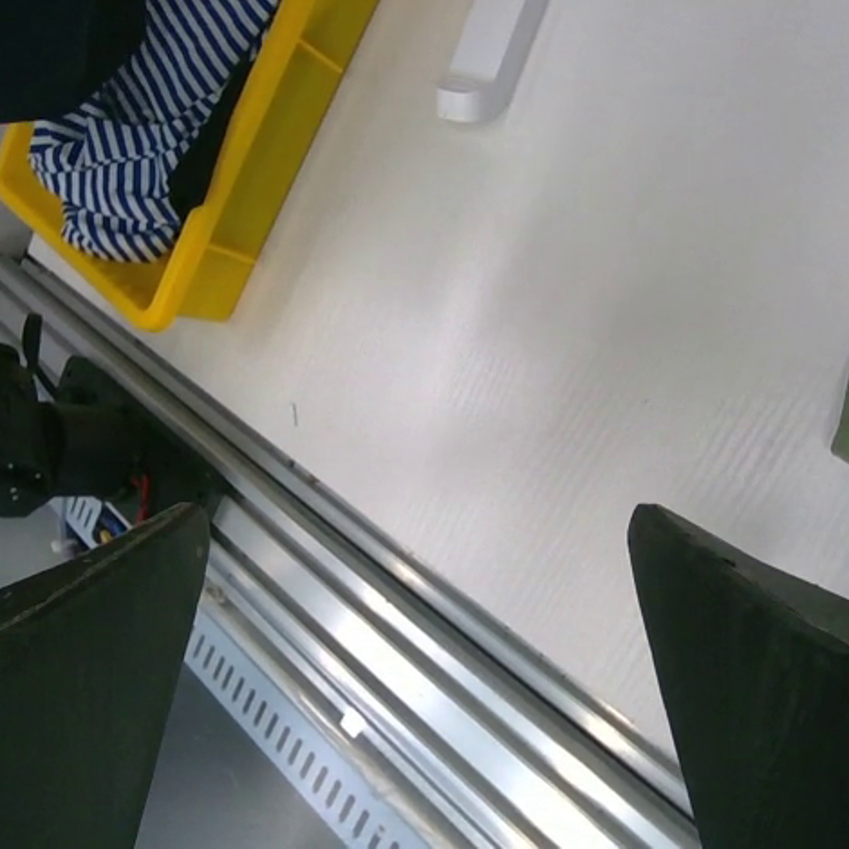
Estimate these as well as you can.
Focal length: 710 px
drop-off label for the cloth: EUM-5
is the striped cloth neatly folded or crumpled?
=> the striped cloth is crumpled and bunched up.
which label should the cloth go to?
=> the cloth should go to EUM-5.
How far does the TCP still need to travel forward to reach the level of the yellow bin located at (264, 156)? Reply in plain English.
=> 300 millimetres along the approach axis.
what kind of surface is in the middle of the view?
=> a pale, whitish tabletop
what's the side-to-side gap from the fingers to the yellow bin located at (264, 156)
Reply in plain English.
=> Estimate: 94 millimetres to the left.
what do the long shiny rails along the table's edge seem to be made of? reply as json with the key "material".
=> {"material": "metal"}
